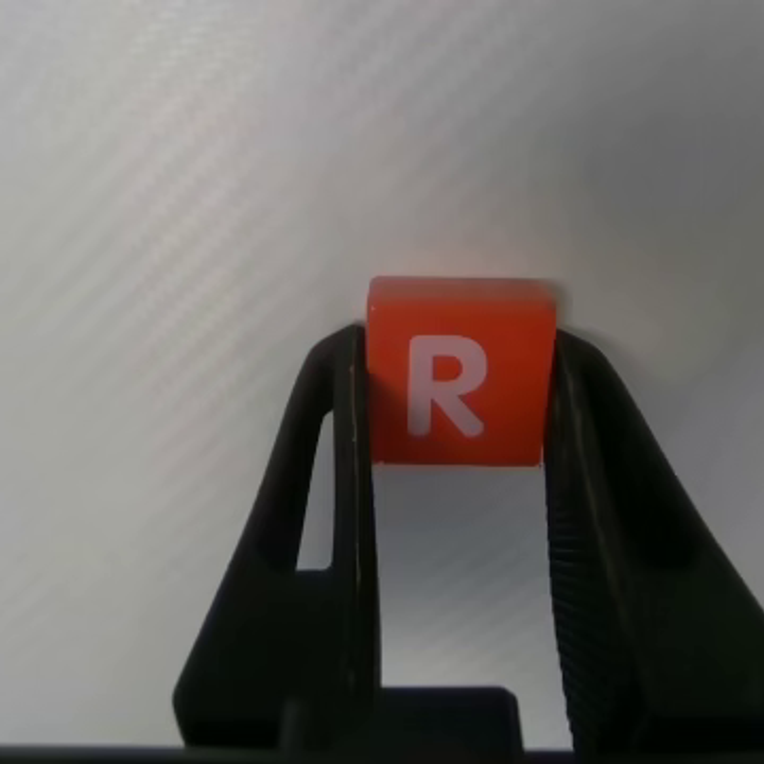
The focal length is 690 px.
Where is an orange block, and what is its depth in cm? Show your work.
Location: (457, 330)
Opposite edges: (368, 371), (550, 371)
Size in the image = 550 − 368 = 182 px
True size ≈ 2.9 cm
Depth = focal length × true size ÷ size in the image = 690 × 2.9 ÷ 182 = 11.0 cm
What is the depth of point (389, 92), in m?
0.106
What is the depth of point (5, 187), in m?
0.112
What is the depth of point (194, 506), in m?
0.136
